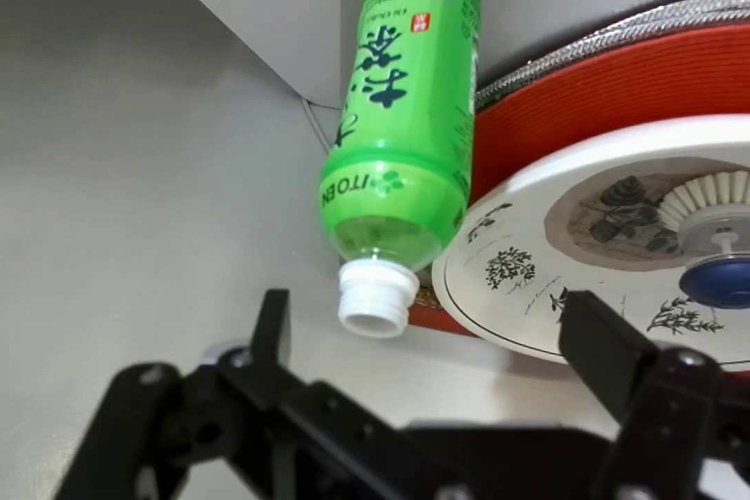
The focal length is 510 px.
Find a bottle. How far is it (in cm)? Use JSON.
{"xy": [401, 126], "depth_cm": 22.5}
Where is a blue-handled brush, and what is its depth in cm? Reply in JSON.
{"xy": [728, 278], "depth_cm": 33.3}
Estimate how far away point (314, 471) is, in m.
0.102
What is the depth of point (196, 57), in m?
0.839
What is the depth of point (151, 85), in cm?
81.4
